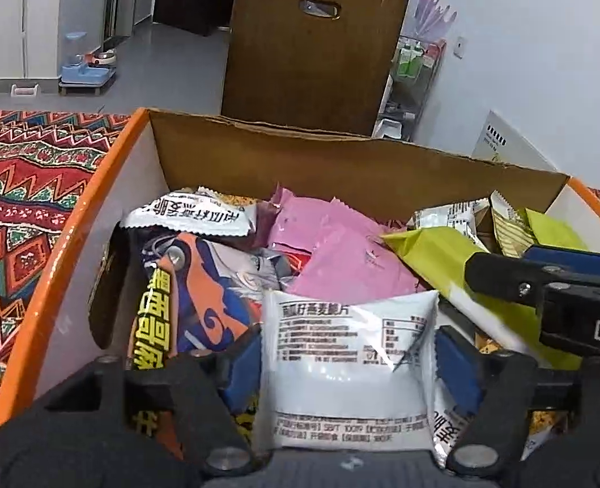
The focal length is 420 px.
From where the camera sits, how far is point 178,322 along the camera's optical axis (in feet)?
0.494

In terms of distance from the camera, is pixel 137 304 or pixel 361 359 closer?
pixel 361 359

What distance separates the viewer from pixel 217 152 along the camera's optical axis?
0.258 metres

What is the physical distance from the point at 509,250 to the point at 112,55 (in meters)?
2.843

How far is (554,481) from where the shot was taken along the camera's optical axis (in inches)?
1.82

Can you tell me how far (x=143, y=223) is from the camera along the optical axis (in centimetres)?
18.5

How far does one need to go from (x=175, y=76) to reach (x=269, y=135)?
271.2 centimetres

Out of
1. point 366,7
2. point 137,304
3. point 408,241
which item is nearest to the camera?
point 137,304

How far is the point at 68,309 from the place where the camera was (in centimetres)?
12.9

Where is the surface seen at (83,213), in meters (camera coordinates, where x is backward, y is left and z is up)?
(-0.151, 0.086, 0.011)

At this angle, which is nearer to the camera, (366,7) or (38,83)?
(366,7)

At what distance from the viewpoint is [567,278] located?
12.1 cm

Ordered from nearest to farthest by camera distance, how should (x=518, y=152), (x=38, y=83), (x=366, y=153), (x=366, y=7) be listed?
(x=366, y=153) < (x=366, y=7) < (x=518, y=152) < (x=38, y=83)

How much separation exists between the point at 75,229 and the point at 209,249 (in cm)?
5.7

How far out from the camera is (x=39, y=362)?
4.14 inches

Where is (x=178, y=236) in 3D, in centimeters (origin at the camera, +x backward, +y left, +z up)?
(-18.0, 5.3, 0.3)

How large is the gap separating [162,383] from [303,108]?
36.07 inches

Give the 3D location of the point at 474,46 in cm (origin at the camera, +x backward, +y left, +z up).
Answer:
(-139.0, -64.7, 75.4)

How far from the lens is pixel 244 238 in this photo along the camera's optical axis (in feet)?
0.612

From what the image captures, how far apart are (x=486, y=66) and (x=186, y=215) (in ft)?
4.786

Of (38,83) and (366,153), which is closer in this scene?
(366,153)

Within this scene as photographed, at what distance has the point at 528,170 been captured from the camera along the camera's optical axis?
0.937 ft

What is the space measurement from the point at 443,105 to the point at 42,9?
7.328 ft
